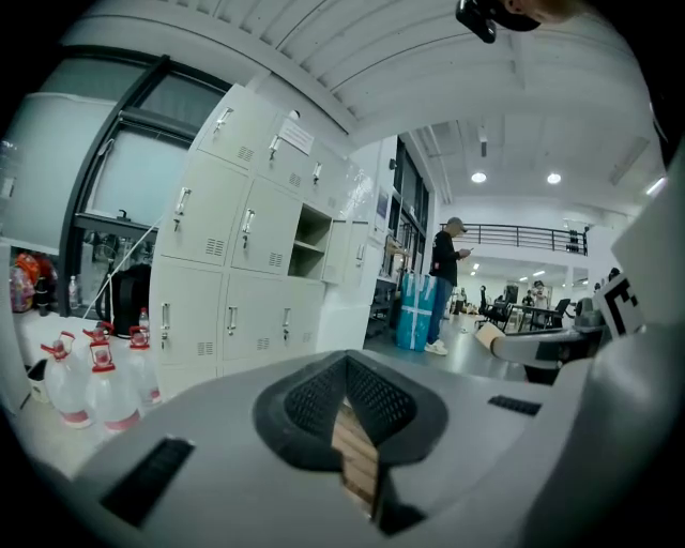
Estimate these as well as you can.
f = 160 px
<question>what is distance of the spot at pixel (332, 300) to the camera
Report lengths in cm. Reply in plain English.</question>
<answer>106.5 centimetres.</answer>
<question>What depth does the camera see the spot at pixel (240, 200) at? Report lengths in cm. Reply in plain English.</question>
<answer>60.7 centimetres, roughly.</answer>
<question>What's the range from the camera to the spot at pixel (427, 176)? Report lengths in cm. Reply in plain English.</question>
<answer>Looks like 453.5 centimetres.</answer>
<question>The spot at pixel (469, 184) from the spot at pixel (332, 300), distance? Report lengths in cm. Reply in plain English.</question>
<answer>Estimated: 716.3 centimetres.</answer>
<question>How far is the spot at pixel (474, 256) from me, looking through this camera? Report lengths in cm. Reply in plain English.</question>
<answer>Roughly 532.6 centimetres.</answer>
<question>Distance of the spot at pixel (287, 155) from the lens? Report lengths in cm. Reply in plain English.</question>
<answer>Looks like 72.8 centimetres.</answer>
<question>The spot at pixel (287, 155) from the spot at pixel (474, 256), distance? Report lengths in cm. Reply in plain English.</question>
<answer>My estimate is 714.6 centimetres.</answer>
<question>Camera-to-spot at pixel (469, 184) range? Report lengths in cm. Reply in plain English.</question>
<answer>That's 482.2 centimetres.</answer>
